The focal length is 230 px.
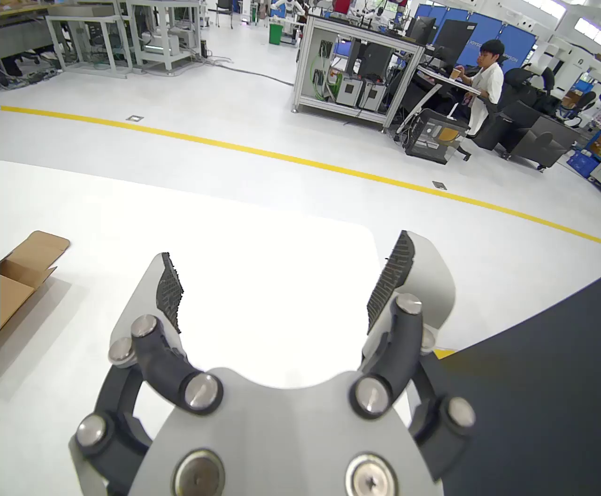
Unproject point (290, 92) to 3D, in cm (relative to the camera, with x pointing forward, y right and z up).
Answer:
(298.9, -2.4, 198.9)

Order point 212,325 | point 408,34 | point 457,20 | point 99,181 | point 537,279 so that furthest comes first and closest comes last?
point 408,34 > point 457,20 > point 537,279 > point 99,181 > point 212,325

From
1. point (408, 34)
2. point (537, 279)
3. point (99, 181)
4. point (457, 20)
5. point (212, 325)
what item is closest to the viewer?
point (212, 325)

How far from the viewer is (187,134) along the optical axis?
6.264 ft

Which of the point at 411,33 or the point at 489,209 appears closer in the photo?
the point at 489,209

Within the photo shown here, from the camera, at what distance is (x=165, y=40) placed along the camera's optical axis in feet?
8.50

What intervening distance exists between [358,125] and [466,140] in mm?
1657

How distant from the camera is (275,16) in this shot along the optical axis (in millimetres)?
5001

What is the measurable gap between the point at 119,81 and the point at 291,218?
3415 millimetres

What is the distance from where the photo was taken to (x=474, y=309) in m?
1.19

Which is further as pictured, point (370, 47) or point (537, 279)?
point (370, 47)

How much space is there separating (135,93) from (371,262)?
3104 mm

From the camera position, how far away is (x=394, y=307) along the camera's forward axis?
81 mm

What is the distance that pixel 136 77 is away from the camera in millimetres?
2650

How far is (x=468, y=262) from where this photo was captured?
1.41 metres

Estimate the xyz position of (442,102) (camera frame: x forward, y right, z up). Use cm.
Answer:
(220.5, 154.7, 142.4)

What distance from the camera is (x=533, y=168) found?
9.233ft

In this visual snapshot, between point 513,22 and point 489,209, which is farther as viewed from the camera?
point 513,22

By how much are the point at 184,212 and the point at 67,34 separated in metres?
4.70

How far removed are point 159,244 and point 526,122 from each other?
12.965 ft

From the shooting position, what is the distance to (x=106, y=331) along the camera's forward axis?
280 millimetres

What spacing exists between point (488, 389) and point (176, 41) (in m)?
4.27

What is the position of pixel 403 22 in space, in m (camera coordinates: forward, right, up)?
(2.170, 1.166, 2.274)
